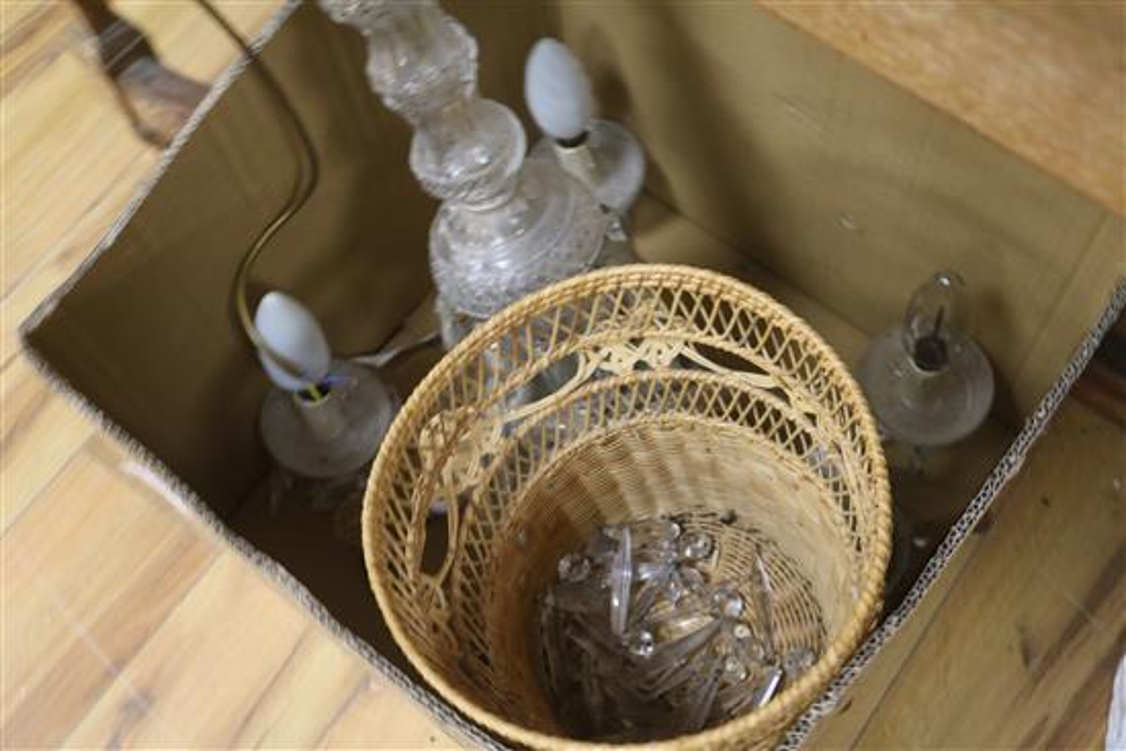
Operator: What's the z-distance of the pile of glass prisms from the camera?
A: 2118 mm
B: 1071 mm
C: 1506 mm
Robot: B
Operator: If I'm looking through this camera, how far away is the surface at (693,33)?
A: 513 mm
B: 1058 mm
Robot: B
Operator: Looking at this photo, what's the depth of the surface at (138,21)?
A: 735 mm
B: 1142 mm
C: 304 mm
D: 473 mm
Robot: B
Operator: Does the surface at (1016,619) lie beyond 1600 mm of the camera?
A: Yes
B: No
Robot: B
